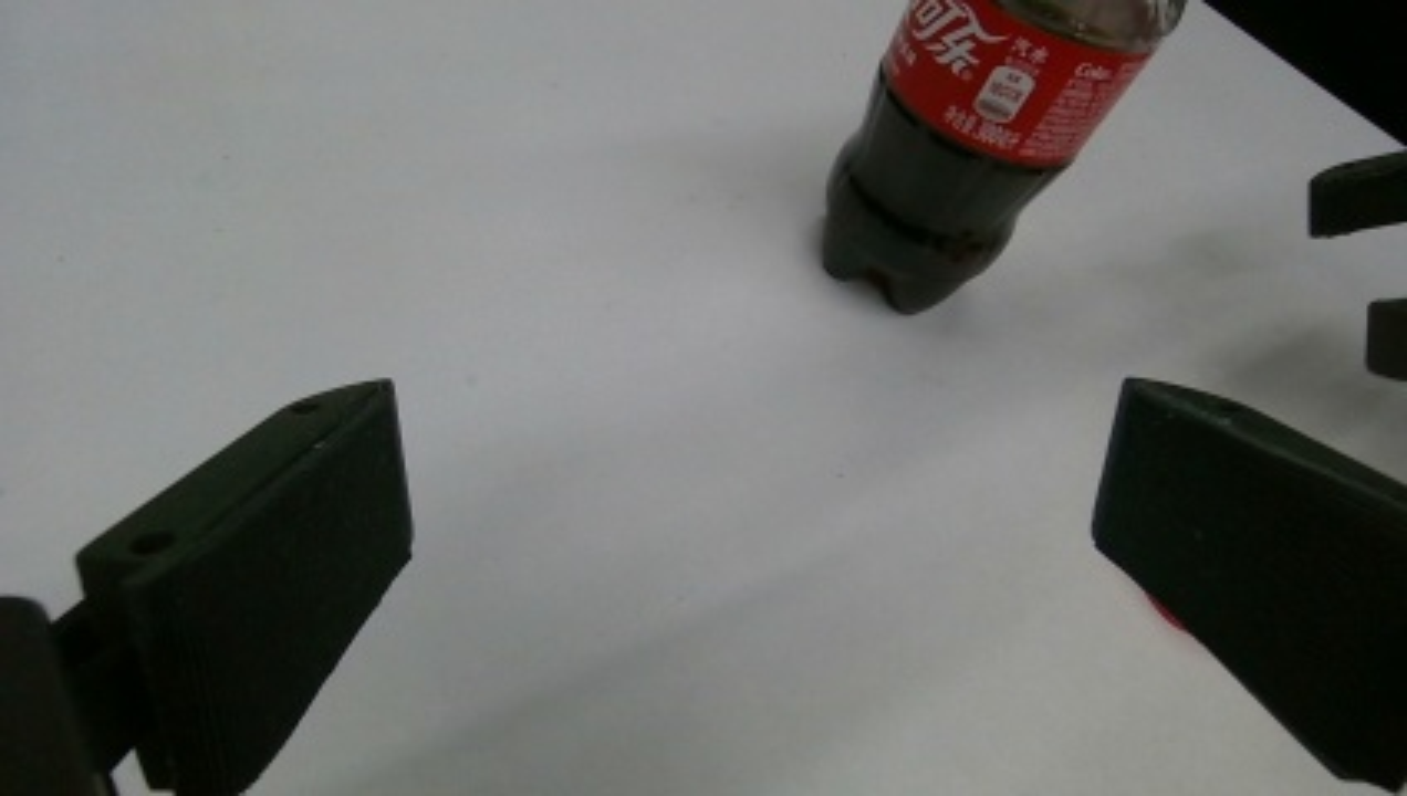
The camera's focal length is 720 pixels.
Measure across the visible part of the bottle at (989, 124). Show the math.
True size ≈ 5.7 cm
Edge pixels: (890, 48), (1055, 175)
Apparent size = √((1055 − 890)² + (175 − 48)²) = 208 px
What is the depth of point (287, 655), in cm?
6.9
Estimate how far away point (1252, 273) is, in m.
0.311
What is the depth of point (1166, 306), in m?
0.282
